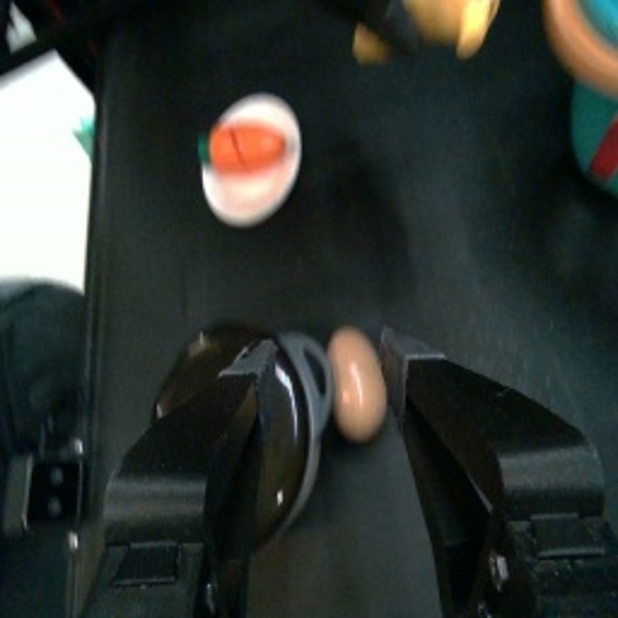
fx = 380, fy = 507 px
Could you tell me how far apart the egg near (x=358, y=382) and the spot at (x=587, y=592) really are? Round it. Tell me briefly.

Roughly 0.21 m in a straight line.

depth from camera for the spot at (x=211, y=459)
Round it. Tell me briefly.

0.07 m from the camera.

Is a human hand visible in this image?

No, none is visible.

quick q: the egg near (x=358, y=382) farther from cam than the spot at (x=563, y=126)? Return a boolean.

False

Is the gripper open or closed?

The gripper is open.

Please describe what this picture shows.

A black two-fingered gripper is positioned over a dark surface that holds several objects, including a brown egg-shaped item, a dark rounded item with a grey rim, and an orange toy carrot on a pale oval piece.

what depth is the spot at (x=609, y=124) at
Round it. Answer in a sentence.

The camera is 0.24 m from the spot at (x=609, y=124).

